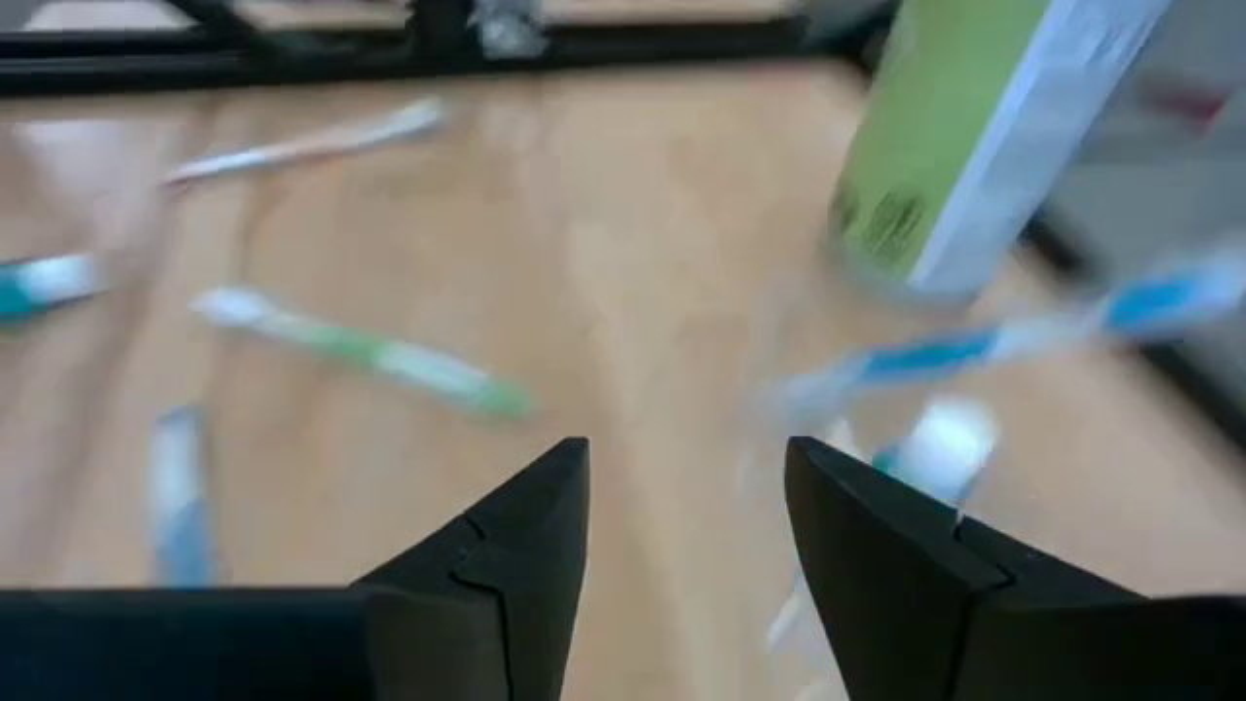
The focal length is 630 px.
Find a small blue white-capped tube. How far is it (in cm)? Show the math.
Pixel: (49, 281)
Opposite edges: (46, 257), (52, 305)
Apparent size = sqrt((52 - 46)^2 + (305 - 257)^2) = 48 px
Physical size ≈ 2.5 cm
Distance = focal length * physical size / apparent size = 630 * 2.5 / 48 = 32.8 cm
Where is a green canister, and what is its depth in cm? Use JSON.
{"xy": [1001, 69], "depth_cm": 27.4}
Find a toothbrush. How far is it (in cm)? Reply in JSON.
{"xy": [236, 308], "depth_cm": 33.7}
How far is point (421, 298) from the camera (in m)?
0.35
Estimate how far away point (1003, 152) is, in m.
0.30
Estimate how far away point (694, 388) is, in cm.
32.2
